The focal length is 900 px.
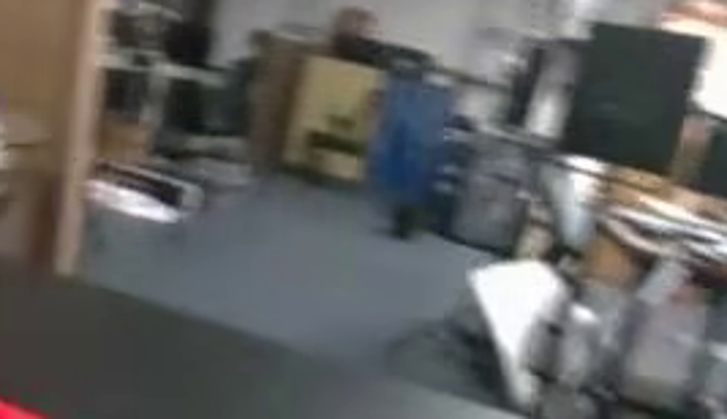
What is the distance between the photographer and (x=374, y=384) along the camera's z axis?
1.796ft

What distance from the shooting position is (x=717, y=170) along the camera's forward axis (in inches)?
80.14

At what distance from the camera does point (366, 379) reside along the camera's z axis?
548 millimetres

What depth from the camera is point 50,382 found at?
0.423 m

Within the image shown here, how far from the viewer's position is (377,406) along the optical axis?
514mm

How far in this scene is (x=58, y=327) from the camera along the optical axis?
49.4cm

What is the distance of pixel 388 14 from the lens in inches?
261.21

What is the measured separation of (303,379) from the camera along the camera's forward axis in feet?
1.708

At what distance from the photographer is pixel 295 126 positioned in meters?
5.565

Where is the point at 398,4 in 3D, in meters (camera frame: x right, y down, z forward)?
(0.235, -1.459, 6.615)

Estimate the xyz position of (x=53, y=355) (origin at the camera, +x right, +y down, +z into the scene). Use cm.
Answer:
(-16.4, 7.7, 45.6)

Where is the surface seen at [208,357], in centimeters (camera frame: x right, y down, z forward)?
(-9.1, 8.6, 51.2)
